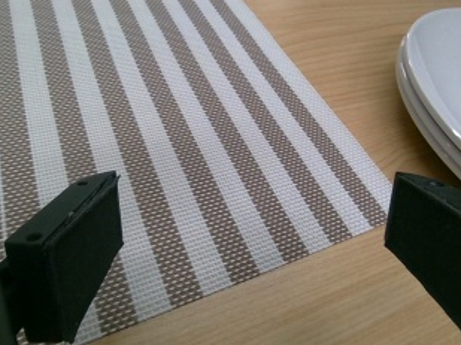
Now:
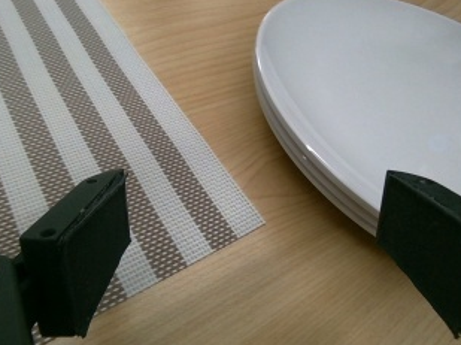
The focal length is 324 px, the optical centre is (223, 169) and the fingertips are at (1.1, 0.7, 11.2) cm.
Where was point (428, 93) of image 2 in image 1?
out of view
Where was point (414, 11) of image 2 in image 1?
out of view
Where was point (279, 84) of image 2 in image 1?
[431, 85]
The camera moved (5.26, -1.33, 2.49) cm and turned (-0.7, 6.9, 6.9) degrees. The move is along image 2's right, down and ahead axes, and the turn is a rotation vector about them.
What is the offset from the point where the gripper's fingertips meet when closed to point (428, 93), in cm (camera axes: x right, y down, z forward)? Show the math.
Same point in image 1: out of view, so can't triangulate
Depth by eye ≈ 19.5 cm
Right of the camera ≈ 12.5 cm
Down from the camera ≈ -4.6 cm
From the fingertips = (right, down, depth) − fingertips = (12.5, -4.6, 19.5) − (1.1, 0.7, 11.2) = (11.4, -5.3, 8.3) cm
Between the fingers? no
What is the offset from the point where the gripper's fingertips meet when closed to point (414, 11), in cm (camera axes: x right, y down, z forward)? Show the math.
Same point in image 1: out of view, so can't triangulate
Depth by eye ≈ 22.5 cm
Right of the camera ≈ 13.4 cm
Down from the camera ≈ -11.1 cm
From the fingertips = (right, down, depth) − fingertips = (13.4, -11.1, 22.5) − (1.1, 0.7, 11.2) = (12.3, -11.8, 11.3) cm
Between the fingers? no
